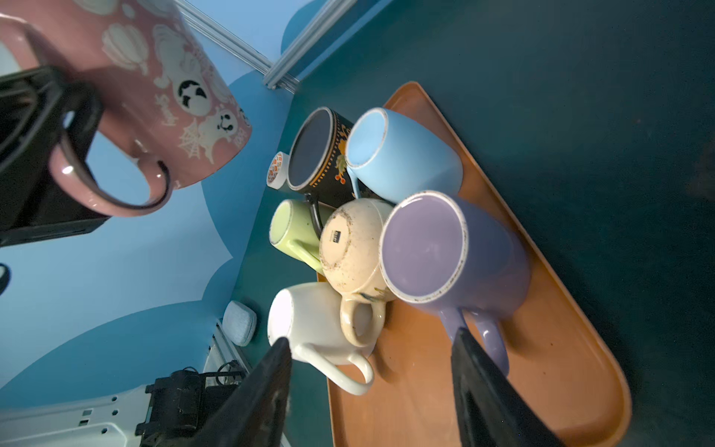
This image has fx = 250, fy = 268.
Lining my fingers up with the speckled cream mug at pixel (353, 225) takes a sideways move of 0.3 cm to the left.
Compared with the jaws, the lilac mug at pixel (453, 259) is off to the right.
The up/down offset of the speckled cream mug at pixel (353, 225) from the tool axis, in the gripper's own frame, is 3.2 cm down.
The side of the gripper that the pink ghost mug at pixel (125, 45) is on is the left.
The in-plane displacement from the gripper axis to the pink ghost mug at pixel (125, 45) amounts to 12.9 cm to the left and 9.8 cm up.
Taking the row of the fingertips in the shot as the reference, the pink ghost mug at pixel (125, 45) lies above it.
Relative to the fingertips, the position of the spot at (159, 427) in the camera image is lower.
